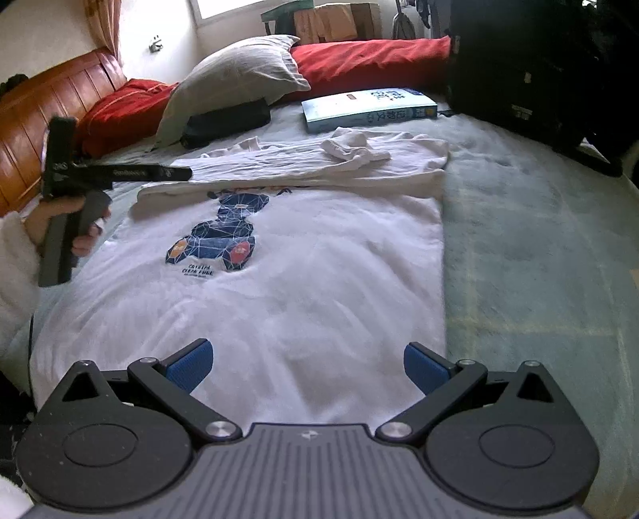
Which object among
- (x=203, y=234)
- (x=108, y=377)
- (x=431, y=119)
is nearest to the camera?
(x=108, y=377)

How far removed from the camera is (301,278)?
237 millimetres

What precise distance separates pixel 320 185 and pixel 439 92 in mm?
563

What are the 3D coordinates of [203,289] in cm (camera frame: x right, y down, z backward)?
(-9.4, 1.3, -25.2)

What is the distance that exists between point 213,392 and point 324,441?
0.497ft

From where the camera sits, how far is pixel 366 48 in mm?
711

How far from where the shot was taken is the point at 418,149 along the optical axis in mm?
360

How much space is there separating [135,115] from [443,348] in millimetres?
1101

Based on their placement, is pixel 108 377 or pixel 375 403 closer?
pixel 108 377

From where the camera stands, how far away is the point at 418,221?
0.844 feet

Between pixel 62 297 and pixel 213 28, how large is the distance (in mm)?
2704

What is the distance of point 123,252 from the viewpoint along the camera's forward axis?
32.3 cm

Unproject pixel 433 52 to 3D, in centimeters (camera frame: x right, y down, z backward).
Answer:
(32.7, -58.8, -57.5)

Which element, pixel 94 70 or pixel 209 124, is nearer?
pixel 209 124

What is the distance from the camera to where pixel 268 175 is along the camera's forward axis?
0.352m

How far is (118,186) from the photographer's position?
53.9 centimetres

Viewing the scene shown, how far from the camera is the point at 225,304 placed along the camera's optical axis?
0.233 meters
